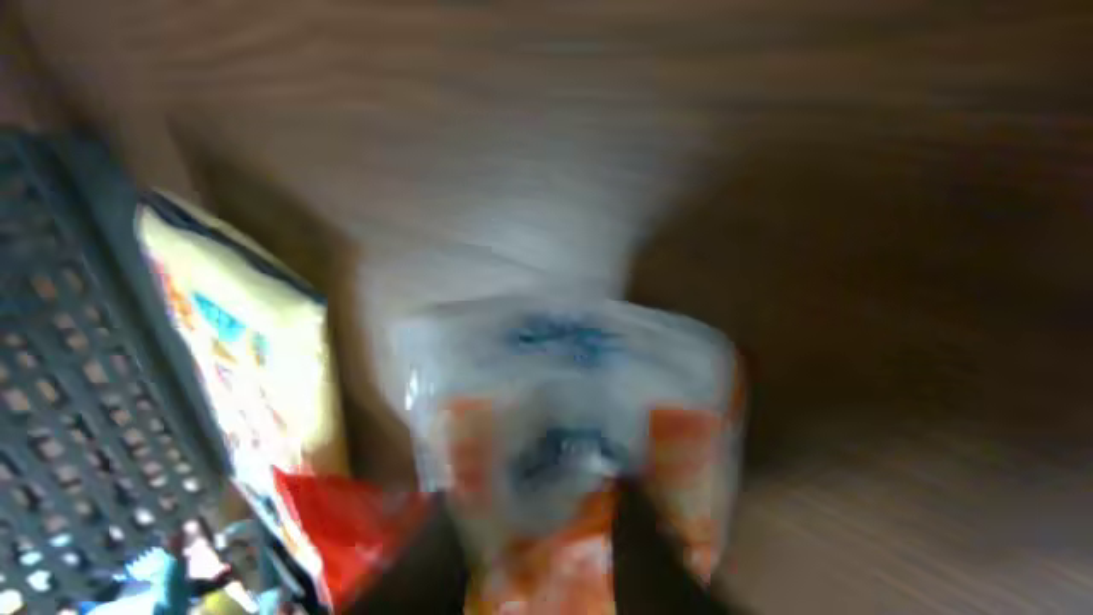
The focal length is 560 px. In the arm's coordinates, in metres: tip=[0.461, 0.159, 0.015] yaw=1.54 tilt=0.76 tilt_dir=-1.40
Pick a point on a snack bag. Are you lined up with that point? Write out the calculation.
Snack bag: pixel (571, 393)
Where the gripper would land, going straight down: (628, 430)
Offset right in the image ≈ 0.003 m
Offset up in the image ≈ 0.026 m
Image right, in the arm's axes = (cos(yaw), sin(yaw)) = (cos(1.54), sin(1.54)) = (0.031, 1.000)
Image up, in the arm's axes = (-sin(yaw), cos(yaw)) = (-1.000, 0.031)
Move = offset right × image right + offset up × image up = 0.003 × (0.031, 1.000) + 0.026 × (-1.000, 0.031) = (-0.026, 0.004) m
Goal = tip + move = (0.461, 0.159) + (-0.026, 0.004) = (0.435, 0.163) m
Length of the move = √((-0.026)² + 0.004²) = 0.026 m
Lined up (within 0.02 m)? 0.026 ≥ 0.02, so no
